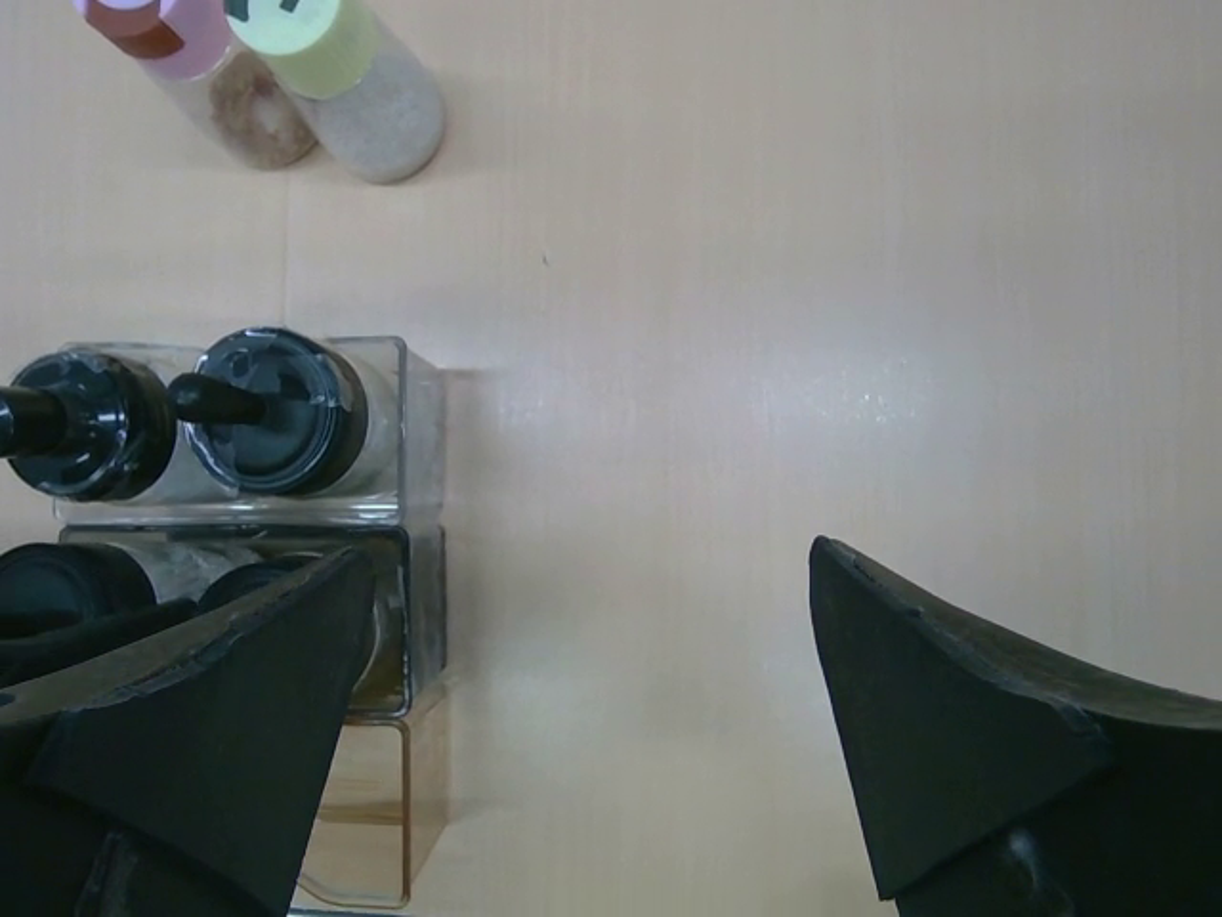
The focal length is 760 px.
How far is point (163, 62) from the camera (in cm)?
30.1
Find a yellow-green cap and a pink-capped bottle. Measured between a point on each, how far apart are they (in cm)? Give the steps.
Yellow-green cap: pixel (316, 42), depth ~ 28.0 cm
Pink-capped bottle: pixel (180, 39), depth ~ 29.5 cm
Offset in the image plane ~ 6.1 cm
Depth offset = 29.5 - 28.0 = 1.5 cm
Distance = sqrt(offset in the image plane**2 + depth offset**2) = sqrt(6.1**2 + 1.5**2) = 6.3 cm
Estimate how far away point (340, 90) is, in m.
0.31
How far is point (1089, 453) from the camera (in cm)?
35.5
